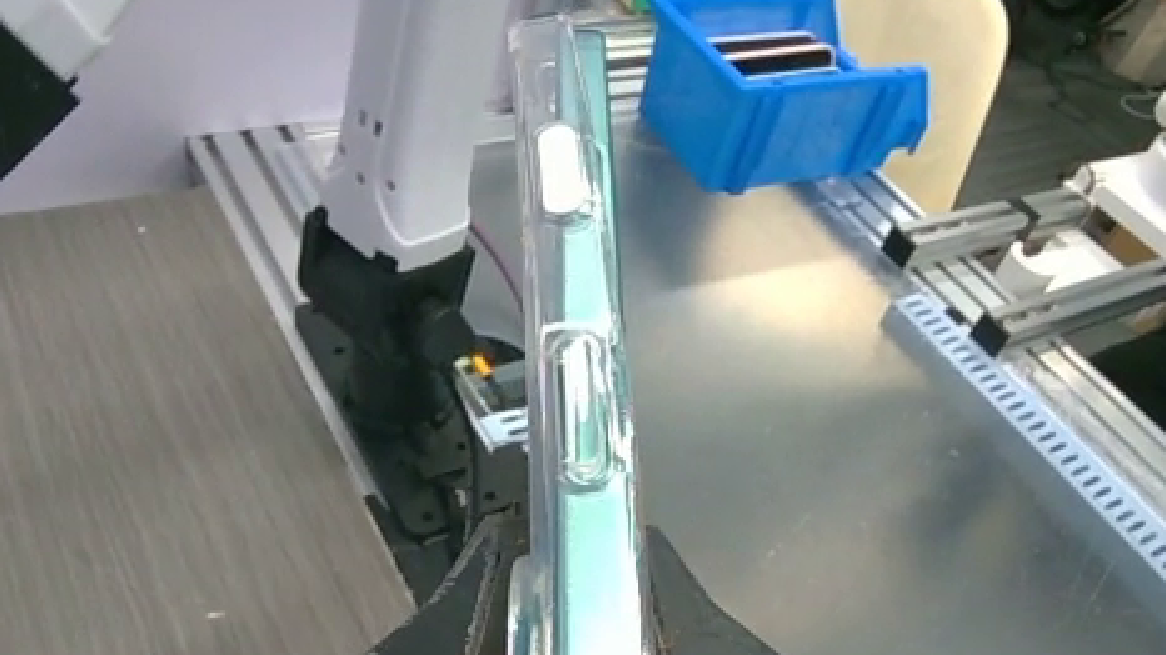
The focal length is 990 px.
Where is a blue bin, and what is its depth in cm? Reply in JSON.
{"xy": [736, 131], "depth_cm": 79.5}
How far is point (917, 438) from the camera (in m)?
0.699
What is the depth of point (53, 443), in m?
0.547
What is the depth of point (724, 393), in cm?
68.9
